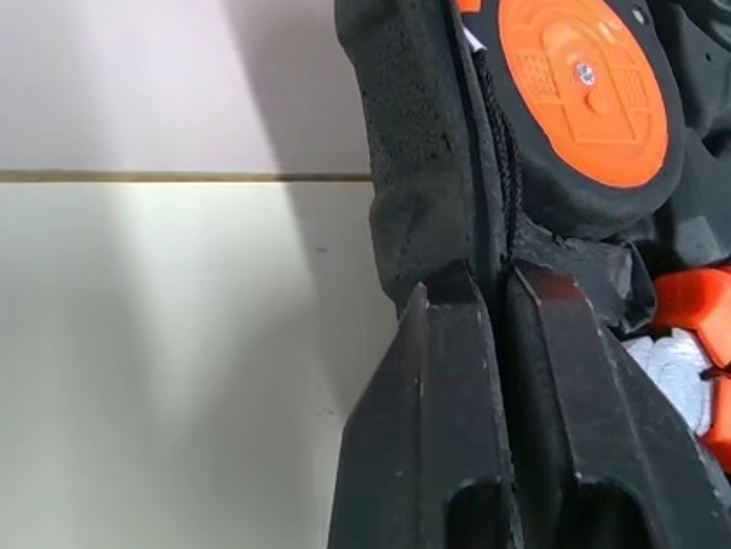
The extra depth of the tape measure at (x=580, y=72) over the surface at (x=570, y=423) is 5.6 centimetres.
The surface at (x=431, y=403) has a depth from the camera of 6.6 centimetres.
The distance between the lens and the surface at (x=497, y=176) is 9.8 centimetres.
The surface at (x=572, y=82) lies at a distance from the tape measure at (x=580, y=72) of about 0.4 centimetres.
